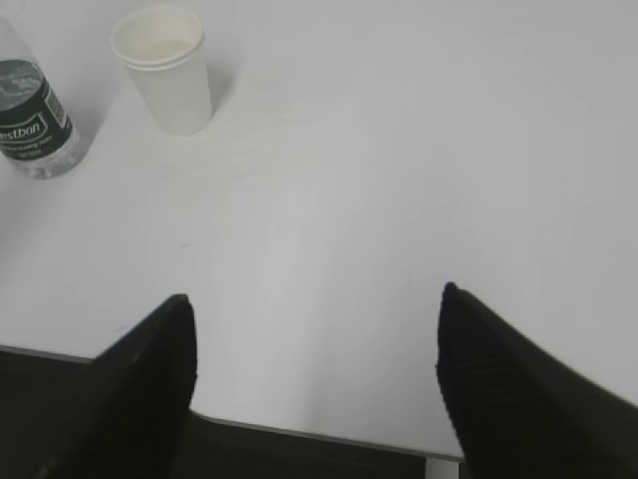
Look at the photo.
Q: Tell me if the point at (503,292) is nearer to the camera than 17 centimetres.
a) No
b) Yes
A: a) No
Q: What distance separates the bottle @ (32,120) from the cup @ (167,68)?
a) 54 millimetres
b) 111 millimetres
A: b) 111 millimetres
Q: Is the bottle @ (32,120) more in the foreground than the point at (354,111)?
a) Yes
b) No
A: a) Yes
